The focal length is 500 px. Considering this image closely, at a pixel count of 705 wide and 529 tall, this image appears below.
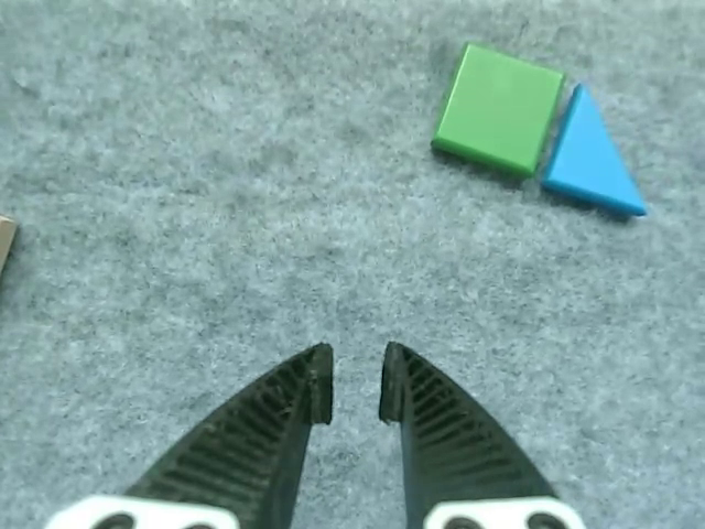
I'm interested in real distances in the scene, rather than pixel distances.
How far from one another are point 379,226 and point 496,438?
0.307ft

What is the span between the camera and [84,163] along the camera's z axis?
0.174m

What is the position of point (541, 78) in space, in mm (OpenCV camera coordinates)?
(58, -62, 166)

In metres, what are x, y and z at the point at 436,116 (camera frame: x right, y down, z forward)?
(0.025, -0.052, 0.173)

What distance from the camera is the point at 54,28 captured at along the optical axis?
177 millimetres

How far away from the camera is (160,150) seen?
0.174m

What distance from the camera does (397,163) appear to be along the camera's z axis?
0.565 ft

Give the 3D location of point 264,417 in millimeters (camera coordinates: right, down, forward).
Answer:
(-20, 30, 99)

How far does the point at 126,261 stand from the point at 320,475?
0.322 feet

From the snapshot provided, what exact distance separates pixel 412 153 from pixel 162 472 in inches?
4.96

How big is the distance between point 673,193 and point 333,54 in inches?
4.98

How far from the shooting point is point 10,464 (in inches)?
6.58

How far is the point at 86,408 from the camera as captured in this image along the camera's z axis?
6.63 inches

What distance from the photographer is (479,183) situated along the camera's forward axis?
17.1 centimetres

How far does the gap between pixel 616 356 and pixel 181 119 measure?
0.169 m

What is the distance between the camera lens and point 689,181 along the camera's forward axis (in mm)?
170

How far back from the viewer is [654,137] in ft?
0.561

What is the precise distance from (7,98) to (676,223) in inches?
9.33
